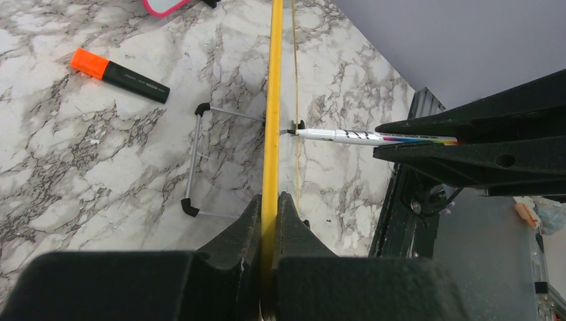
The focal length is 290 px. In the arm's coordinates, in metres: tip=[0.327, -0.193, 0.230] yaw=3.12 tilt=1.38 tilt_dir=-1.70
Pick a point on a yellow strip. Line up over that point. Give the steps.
Yellow strip: at (269, 193)
Going straight down, the gripper lands at: (179, 259)
Offset right in the image: about -0.015 m (measured parallel to the ground, though from here the point appears right of the landing spot)
Offset up in the image: about -0.008 m (measured parallel to the ground, though from here the point appears above the landing spot)
Image right, in the arm's axes = (cos(yaw), sin(yaw)) = (cos(3.12), sin(3.12)) = (-1.000, 0.022)
Image up, in the arm's axes = (-sin(yaw), cos(yaw)) = (-0.022, -1.000)
Move = offset right * image right + offset up * image up = -0.015 * (-1.000, 0.022) + (-0.008) * (-0.022, -1.000) = (0.015, 0.008) m
Target = tip + move = (0.327, -0.193) + (0.015, 0.008) = (0.342, -0.185) m
Length of the move = sqrt(0.015^2 + 0.008^2) = 0.017 m
Already lined up (within 0.02 m)? 0.017 < 0.02, so yes
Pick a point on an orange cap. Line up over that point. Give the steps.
Orange cap: at (87, 63)
Going straight down, the gripper lands at: (179, 259)
Offset right in the image: about -0.139 m
Offset up in the image: about 0.196 m
Image right, in the arm's axes = (cos(yaw), sin(yaw)) = (cos(3.12), sin(3.12)) = (-1.000, 0.022)
Image up, in the arm's axes = (-sin(yaw), cos(yaw)) = (-0.022, -1.000)
Move = offset right * image right + offset up * image up = -0.139 * (-1.000, 0.022) + 0.196 * (-0.022, -1.000) = (0.135, -0.199) m
Target = tip + move = (0.327, -0.193) + (0.135, -0.199) = (0.462, -0.392) m
Length of the move = sqrt(0.135^2 + (-0.199)^2) = 0.240 m
Already lined up (within 0.02 m)? 0.240 >= 0.02, so no
